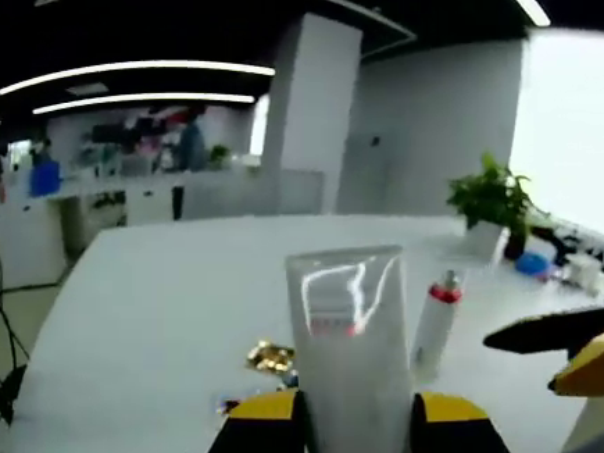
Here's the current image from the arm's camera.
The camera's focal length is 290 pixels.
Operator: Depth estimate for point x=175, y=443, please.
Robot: 222 mm
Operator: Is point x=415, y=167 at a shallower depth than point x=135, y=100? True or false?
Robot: True
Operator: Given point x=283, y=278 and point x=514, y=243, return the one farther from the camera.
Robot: Point x=514, y=243
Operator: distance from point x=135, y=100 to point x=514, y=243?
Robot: 6038 mm
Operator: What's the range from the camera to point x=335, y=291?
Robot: 97 mm
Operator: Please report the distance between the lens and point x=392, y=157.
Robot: 3157 mm
